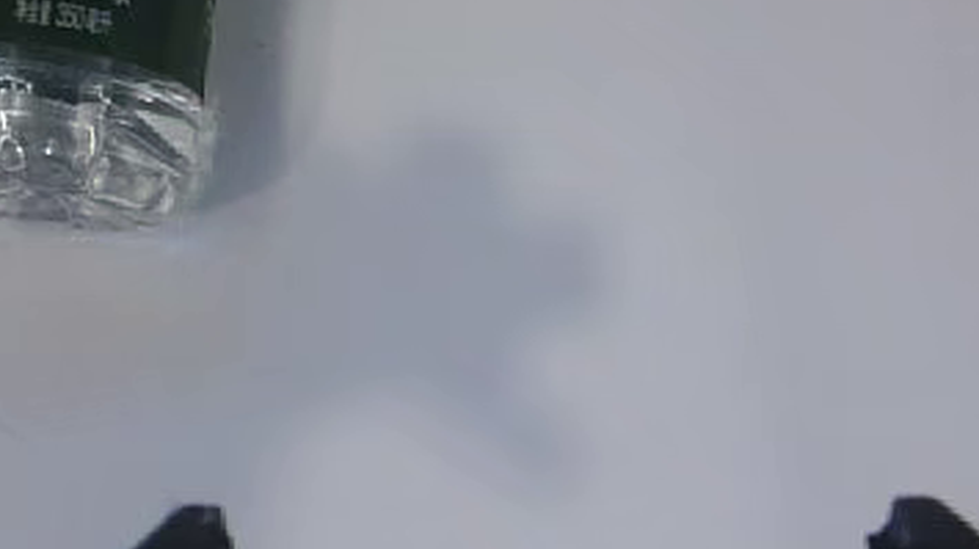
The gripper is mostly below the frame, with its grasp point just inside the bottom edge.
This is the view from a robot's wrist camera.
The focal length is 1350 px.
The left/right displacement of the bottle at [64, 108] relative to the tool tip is 4.0 inches left.
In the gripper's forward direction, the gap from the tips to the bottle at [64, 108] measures 7.2 inches.
